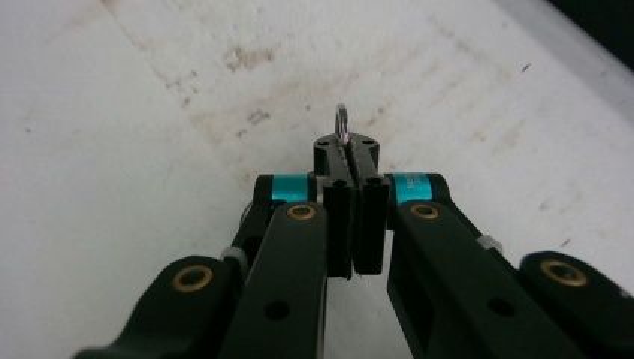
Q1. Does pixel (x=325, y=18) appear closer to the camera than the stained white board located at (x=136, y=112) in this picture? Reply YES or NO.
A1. NO

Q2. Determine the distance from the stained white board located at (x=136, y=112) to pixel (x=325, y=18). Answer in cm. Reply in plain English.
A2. The vector from the stained white board located at (x=136, y=112) to pixel (x=325, y=18) has a length of 9.4 cm.

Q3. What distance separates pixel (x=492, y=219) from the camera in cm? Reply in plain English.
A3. The z-distance from the camera to pixel (x=492, y=219) is 12.2 cm.

